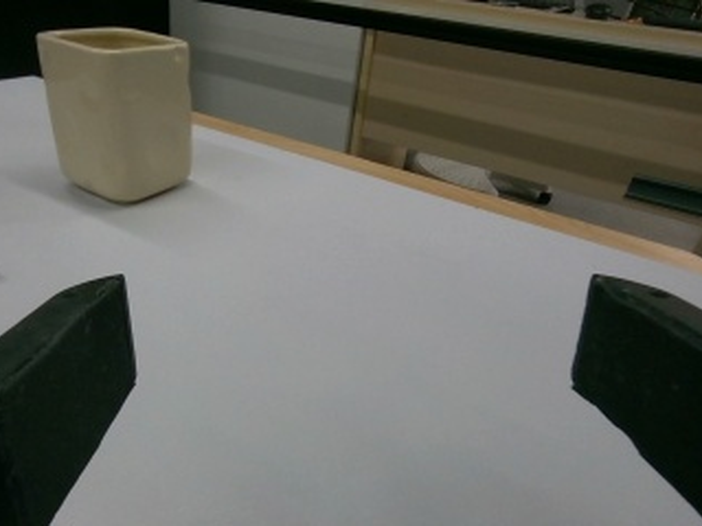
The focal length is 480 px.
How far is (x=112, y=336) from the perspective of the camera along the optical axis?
78 millimetres

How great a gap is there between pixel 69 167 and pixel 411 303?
0.27 m

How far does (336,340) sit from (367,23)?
1.07m

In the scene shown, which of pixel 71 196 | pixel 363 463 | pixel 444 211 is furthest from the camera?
pixel 444 211

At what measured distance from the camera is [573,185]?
1.38 m

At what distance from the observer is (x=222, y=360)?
220mm

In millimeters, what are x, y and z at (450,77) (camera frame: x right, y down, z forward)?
(284, -533, 1397)

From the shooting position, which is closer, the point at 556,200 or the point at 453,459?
the point at 453,459

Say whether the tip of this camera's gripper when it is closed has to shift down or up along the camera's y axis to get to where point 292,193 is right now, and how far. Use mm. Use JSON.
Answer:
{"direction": "up", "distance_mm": 66}

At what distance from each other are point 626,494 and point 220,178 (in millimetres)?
343

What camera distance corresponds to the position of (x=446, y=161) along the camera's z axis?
2.08 meters

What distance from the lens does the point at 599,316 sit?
91 millimetres

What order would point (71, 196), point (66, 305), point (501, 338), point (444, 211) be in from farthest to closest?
1. point (444, 211)
2. point (71, 196)
3. point (501, 338)
4. point (66, 305)

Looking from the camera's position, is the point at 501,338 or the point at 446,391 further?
the point at 501,338

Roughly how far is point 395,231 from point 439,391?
160 millimetres

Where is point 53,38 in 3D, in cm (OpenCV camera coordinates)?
(-19.2, -14.5, 29.0)

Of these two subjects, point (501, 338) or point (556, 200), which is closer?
point (501, 338)

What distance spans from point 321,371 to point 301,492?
0.06 meters

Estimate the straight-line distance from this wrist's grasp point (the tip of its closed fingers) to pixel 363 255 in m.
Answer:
0.21

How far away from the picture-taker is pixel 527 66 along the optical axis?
1298 millimetres

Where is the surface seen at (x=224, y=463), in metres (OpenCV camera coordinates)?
(-0.047, 0.075, 0.175)

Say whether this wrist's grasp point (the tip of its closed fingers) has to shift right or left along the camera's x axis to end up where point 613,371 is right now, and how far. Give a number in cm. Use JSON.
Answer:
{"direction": "right", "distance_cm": 4.7}

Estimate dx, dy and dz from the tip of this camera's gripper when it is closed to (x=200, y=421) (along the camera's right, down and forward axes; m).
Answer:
(-0.060, 0.056, 0.076)

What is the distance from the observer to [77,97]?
29.5 centimetres

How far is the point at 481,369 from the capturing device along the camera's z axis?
244 millimetres

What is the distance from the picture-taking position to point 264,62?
1.59 meters
